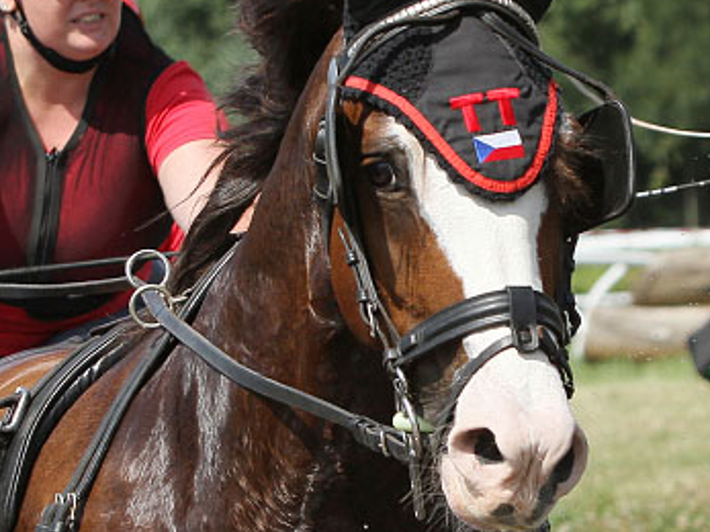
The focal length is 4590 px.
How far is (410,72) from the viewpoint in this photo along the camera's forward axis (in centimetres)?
604

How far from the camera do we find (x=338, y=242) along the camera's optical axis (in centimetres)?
622

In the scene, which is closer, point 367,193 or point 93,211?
point 367,193

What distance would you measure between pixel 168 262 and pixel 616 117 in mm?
1540

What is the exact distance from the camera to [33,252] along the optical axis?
9231 mm

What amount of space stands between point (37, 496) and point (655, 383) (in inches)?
986

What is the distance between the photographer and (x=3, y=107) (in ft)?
29.8

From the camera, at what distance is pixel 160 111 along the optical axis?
9236 mm

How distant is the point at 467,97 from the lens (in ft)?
19.3

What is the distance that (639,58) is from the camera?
79.0 meters

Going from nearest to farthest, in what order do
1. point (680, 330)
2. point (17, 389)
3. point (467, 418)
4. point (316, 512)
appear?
point (467, 418) → point (316, 512) → point (17, 389) → point (680, 330)

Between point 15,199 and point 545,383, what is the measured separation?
12.3 ft

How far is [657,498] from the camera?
22.8 meters

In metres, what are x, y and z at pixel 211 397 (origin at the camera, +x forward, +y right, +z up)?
(6.83, -0.21, -0.20)

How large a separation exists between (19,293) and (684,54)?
7020 cm

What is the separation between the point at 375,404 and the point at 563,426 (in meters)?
1.09

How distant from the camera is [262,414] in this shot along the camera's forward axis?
6.66 m

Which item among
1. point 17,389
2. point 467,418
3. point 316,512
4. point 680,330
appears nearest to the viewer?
point 467,418

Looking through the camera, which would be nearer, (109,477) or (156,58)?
(109,477)

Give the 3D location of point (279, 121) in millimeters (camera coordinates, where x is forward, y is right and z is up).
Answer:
(6931, -114, 217)

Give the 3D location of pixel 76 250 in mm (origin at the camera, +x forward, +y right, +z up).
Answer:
(9245, -559, 31)

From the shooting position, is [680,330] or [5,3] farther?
[680,330]

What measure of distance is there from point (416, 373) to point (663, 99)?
7197 cm
